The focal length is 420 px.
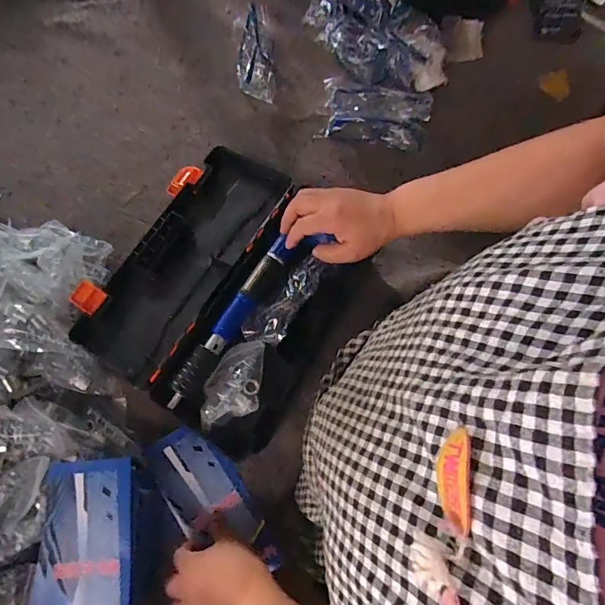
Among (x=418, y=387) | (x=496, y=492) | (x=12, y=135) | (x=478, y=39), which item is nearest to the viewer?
(x=496, y=492)

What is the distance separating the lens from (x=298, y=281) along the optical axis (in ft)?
1.675

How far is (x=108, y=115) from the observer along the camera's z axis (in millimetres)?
705

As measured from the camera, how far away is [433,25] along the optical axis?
695 mm

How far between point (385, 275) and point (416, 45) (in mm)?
377

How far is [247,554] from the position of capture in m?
0.464

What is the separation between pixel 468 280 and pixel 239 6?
78.5 centimetres

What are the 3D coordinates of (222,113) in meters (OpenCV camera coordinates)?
(-0.140, -0.327, 0.708)

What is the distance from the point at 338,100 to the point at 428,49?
16.2cm

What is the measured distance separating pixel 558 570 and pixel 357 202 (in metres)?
0.379

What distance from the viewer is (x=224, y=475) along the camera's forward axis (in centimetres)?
54.5

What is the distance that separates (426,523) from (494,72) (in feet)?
2.576

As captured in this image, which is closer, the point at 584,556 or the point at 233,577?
the point at 584,556

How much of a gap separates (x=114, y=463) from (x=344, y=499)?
1.160ft

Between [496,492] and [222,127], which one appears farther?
[222,127]

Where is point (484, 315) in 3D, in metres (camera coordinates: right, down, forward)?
(0.100, 0.007, 0.245)

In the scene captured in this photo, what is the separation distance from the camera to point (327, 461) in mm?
289

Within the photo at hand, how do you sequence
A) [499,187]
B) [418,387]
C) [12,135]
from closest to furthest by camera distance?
[418,387] < [499,187] < [12,135]

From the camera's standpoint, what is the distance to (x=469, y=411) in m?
0.202

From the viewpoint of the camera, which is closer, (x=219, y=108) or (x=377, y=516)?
(x=377, y=516)

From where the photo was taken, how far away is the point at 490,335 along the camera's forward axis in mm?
235

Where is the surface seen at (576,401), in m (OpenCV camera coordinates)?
(0.095, 0.035, 0.159)

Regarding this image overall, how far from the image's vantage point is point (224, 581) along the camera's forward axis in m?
0.456
